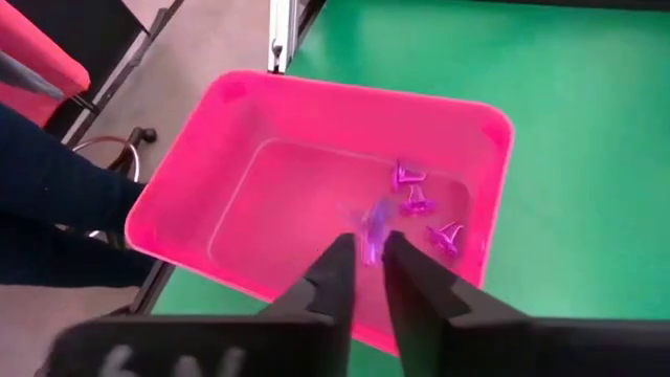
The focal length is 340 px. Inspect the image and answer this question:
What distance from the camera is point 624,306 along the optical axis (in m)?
0.171

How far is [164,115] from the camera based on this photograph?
1432 millimetres

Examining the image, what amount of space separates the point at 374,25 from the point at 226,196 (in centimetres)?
19.5

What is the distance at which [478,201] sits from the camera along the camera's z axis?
198 mm

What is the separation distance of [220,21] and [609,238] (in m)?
1.830

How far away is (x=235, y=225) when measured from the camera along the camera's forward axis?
23.9 centimetres

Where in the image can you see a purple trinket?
(373, 234)

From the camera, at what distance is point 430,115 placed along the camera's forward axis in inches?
7.22

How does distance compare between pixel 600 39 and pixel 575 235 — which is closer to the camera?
pixel 575 235

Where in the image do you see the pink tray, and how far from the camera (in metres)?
[314, 157], 0.250 metres

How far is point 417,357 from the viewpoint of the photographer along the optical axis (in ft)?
0.240

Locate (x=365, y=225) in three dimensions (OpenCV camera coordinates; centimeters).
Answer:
(2.0, 2.3, 21.9)

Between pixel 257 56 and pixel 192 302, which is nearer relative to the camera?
pixel 192 302

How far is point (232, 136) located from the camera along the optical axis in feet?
0.782

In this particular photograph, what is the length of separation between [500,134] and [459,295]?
0.412 feet

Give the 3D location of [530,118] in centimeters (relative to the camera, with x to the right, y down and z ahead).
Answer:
(13.2, -4.8, 22.8)

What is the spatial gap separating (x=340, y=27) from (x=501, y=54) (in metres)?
0.139

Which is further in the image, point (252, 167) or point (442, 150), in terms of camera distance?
point (252, 167)

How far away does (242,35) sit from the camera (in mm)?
1555
